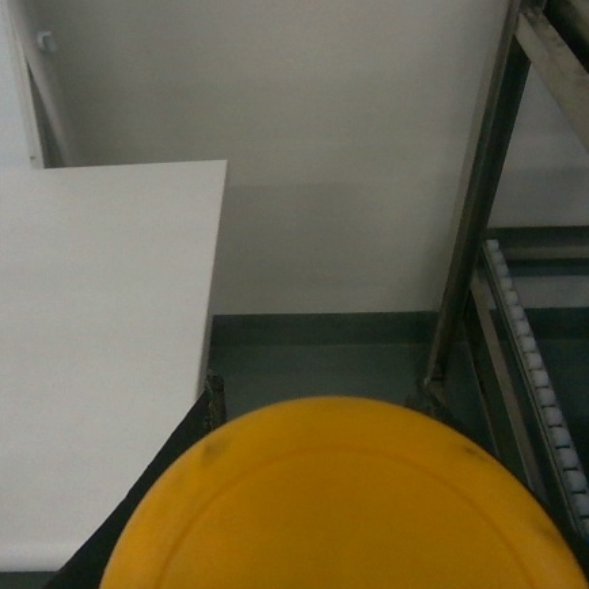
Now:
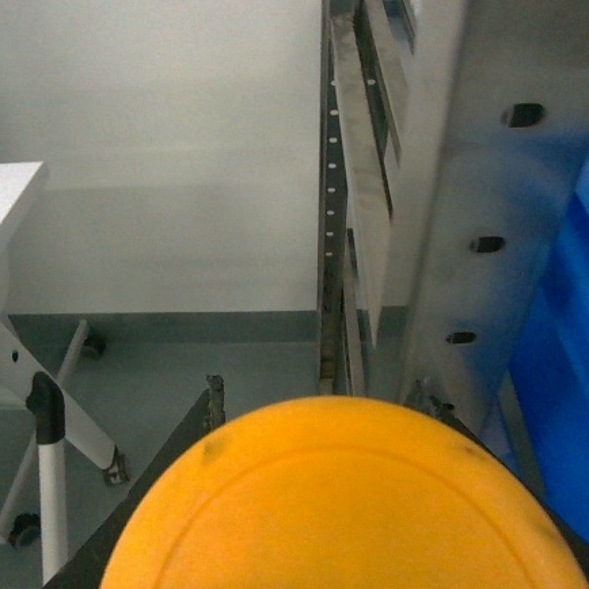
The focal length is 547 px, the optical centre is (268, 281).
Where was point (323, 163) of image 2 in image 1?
[483, 162]
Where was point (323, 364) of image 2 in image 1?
[435, 366]
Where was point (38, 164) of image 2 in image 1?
[224, 162]
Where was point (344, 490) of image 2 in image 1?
moved
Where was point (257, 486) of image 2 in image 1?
moved
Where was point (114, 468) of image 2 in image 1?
hidden
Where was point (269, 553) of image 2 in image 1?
moved
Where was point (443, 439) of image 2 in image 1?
on the gripper
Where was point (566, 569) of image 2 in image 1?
on the gripper
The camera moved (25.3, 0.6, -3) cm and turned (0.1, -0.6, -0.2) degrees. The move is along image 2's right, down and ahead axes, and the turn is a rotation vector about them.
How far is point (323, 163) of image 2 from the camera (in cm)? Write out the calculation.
Same point in image 1: (483, 162)
Lens distortion: small
Corrected for the turn = (483, 162) rotated by (-0.1, 0.6, 0.2) degrees = (490, 163)
Shift in x = 490 − 323 = 167 px
Pixels from centre = 490 − 268 = 222 px
Depth = (focal length × move right − pixels from centre × move ahead) ÷ shift = (547 × 25.3 − 222 × (-3)) ÷ 167 = (13839.1 − (-666)) ÷ 167 = 14505.1 ÷ 167 = 86.9 cm
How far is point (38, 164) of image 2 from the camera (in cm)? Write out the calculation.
Same point in image 1: (224, 162)
Lens distortion: small
Corrected for the turn = (224, 162) rotated by (-0.1, 0.6, 0.2) degrees = (230, 163)
Shift in x = 230 − 38 = 192 px
Pixels from centre = 230 − 268 = -38 px
Depth = (focal length × move right − pixels from centre × move ahead) ÷ shift = (547 × 25.3 − (-38) × (-3)) ÷ 192 = (13839.1 − 114) ÷ 192 = 13725.1 ÷ 192 = 71.5 cm
